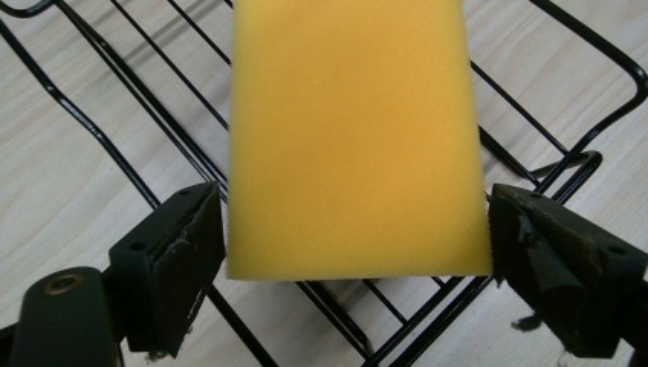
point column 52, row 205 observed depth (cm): 15
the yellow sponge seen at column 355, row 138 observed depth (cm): 8
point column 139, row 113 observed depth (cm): 16
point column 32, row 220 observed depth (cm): 15
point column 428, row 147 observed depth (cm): 8
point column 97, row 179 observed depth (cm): 16
